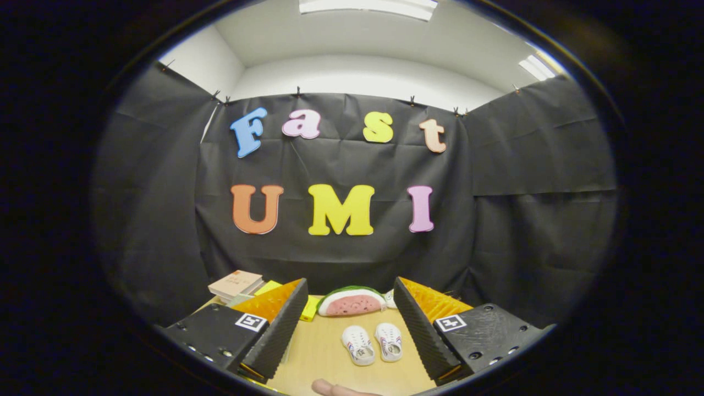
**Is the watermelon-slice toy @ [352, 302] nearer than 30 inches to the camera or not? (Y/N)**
Y

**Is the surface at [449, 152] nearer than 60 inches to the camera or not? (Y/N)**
Y

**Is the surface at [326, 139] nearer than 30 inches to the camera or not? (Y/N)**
N

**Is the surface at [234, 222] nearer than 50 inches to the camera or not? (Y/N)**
Y

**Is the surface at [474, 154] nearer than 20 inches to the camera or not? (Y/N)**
N

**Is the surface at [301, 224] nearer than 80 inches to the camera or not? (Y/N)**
Y

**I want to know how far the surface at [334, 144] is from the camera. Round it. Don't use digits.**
thirty-six inches

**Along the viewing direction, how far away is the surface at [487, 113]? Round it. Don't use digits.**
thirty-one inches

